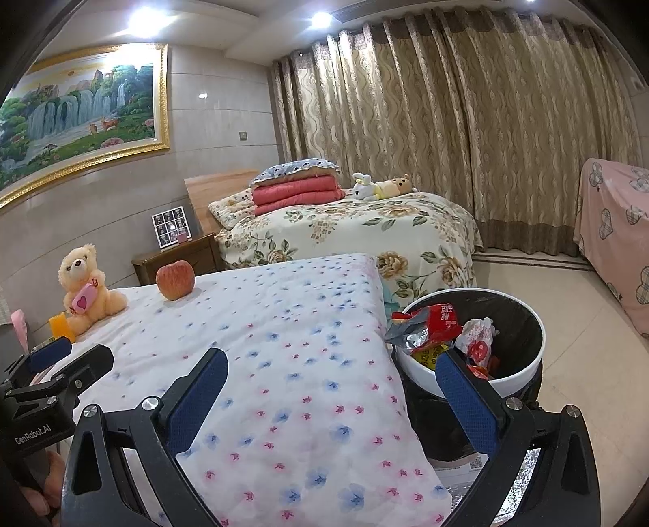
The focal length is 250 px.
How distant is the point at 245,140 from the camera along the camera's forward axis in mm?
2052

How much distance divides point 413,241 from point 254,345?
2.625ft

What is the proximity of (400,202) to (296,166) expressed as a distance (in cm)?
77.5

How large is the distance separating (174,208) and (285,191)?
0.810 meters

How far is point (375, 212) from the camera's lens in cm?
107.5

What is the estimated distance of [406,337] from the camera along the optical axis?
0.783ft

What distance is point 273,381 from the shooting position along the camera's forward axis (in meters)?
0.222

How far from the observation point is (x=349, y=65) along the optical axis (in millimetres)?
1673

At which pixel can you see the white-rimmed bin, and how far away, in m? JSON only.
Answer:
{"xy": [523, 372], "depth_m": 0.177}

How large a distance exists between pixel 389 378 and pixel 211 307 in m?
0.335

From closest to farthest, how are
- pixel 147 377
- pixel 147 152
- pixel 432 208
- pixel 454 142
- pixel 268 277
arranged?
pixel 147 377 < pixel 268 277 < pixel 432 208 < pixel 147 152 < pixel 454 142

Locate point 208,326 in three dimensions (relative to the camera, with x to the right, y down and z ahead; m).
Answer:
(-0.184, 0.073, 0.342)

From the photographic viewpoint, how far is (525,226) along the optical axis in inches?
60.14

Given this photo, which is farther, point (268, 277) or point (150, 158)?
point (150, 158)

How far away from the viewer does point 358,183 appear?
4.635 feet

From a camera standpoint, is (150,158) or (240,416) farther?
(150,158)

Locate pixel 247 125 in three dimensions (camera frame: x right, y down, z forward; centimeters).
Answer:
(-81.3, -150.2, 203.2)

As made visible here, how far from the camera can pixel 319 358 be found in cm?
24.6
